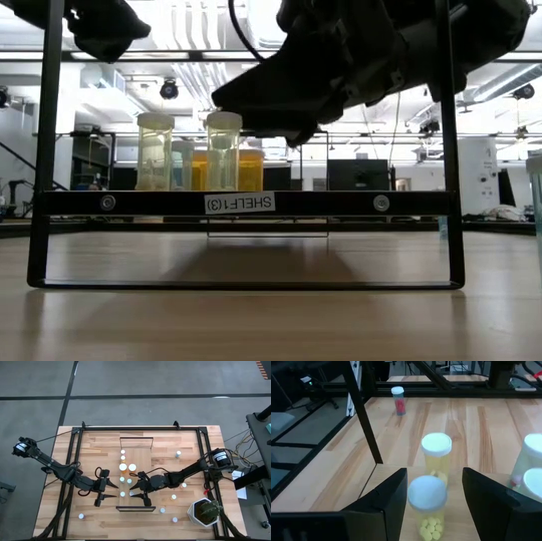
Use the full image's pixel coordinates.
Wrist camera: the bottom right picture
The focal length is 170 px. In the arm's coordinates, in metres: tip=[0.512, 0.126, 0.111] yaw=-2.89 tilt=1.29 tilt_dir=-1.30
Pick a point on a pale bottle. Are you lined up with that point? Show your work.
Pale bottle: at (427, 506)
Where the gripper would land if lowered vertically: (438, 482)
Error right in the image ≈ -0.008 m
Error up in the image ≈ -0.018 m
Image right, in the arm's axes = (cos(yaw), sin(yaw)) = (cos(-2.89), sin(-2.89)) = (-0.969, -0.249)
Image up, in the arm's axes = (-sin(yaw), cos(yaw)) = (0.249, -0.969)
Move = error right × image right + error up × image up = -0.008 × (-0.969, -0.249) + (-0.018) × (0.249, -0.969) = (0.003, 0.019) m
New position = tip + move = (0.512, 0.126) + (0.003, 0.019) = (0.515, 0.145) m
Length of the move = √(0.003² + 0.019²) = 0.019 m
Lined up (within 0.02 m)? 0.019 < 0.02, so yes
